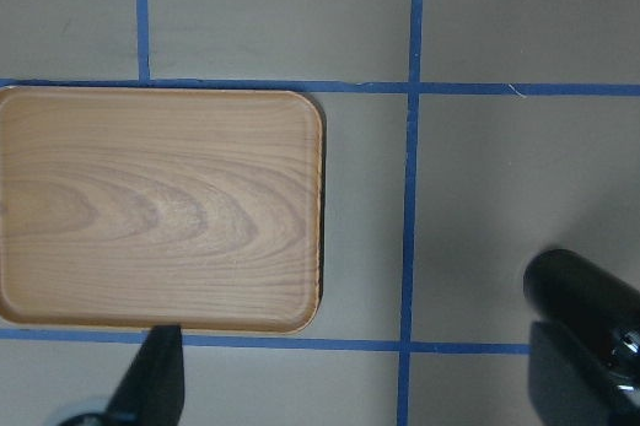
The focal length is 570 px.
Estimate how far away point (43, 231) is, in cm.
53.4
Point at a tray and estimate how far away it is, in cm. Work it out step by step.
Location: (145, 205)
Endpoints: (149, 326), (153, 90)
Apparent size = √((153 - 149)² + (326 - 90)²) = 236 px
Actual size ≈ 22.3 cm
Depth = focal length × actual size / apparent size = 570 × 22.3 / 236 = 53.9 cm
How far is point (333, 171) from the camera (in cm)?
52.0
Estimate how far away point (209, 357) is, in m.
0.540
